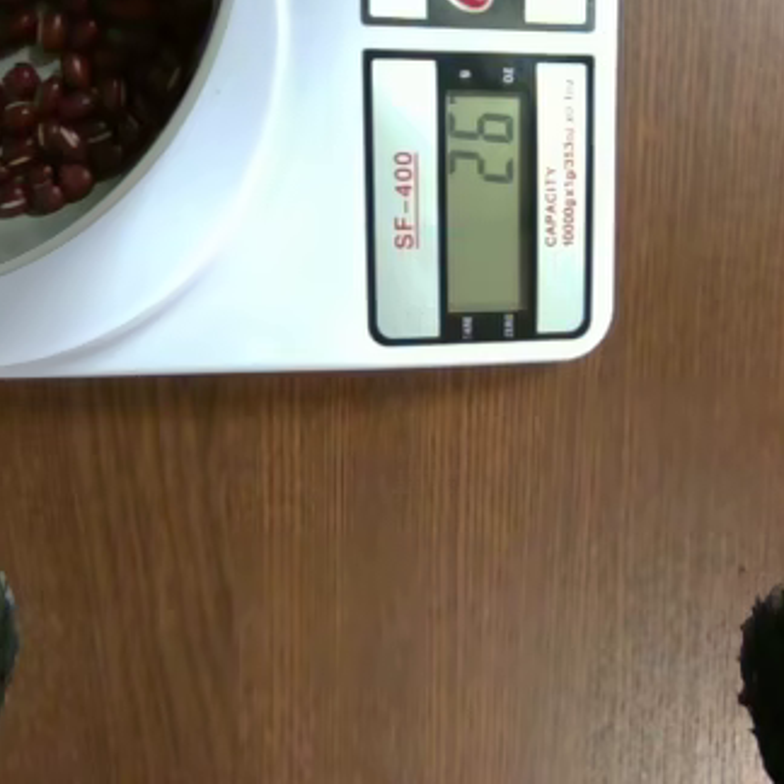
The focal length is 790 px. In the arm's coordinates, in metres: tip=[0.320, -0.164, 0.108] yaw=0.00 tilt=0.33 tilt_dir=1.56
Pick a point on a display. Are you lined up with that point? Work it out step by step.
Display: at (485, 170)
Going straight down, the gripper lands at: (388, 421)
Error right in the image ≈ 0.023 m
Error up in the image ≈ 0.066 m
Image right, in the arm's axes = (cos(yaw), sin(yaw)) = (cos(0.00), sin(0.00)) = (1.000, 0.000)
Image up, in the arm's axes = (-sin(yaw), cos(yaw)) = (0.000, 1.000)
Move = error right * image right + error up * image up = 0.023 * (1.000, 0.000) + 0.066 * (0.000, 1.000) = (0.023, 0.066) m
New position = tip + move = (0.320, -0.164) + (0.023, 0.066) = (0.343, -0.098) m
Length of the move = sqrt(0.023^2 + 0.066^2) = 0.070 m
Lined up (within 0.02 m)? 0.070 >= 0.02, so no
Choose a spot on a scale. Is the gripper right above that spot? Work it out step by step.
Scale: at (356, 226)
Going straight down, the gripper lands at: (388, 421)
Error right in the image ≈ -0.008 m
Error up in the image ≈ 0.052 m
Image right, in the arm's axes = (cos(yaw), sin(yaw)) = (cos(0.00), sin(0.00)) = (1.000, 0.000)
Image up, in the arm's axes = (-sin(yaw), cos(yaw)) = (0.000, 1.000)
Move = error right * image right + error up * image up = -0.008 * (1.000, 0.000) + 0.052 * (0.000, 1.000) = (-0.008, 0.052) m
New position = tip + move = (0.320, -0.164) + (-0.008, 0.052) = (0.312, -0.112) m
Length of the move = sqrt((-0.008)^2 + 0.052^2) = 0.053 m
Lined up (within 0.02 m)? 0.053 >= 0.02, so no
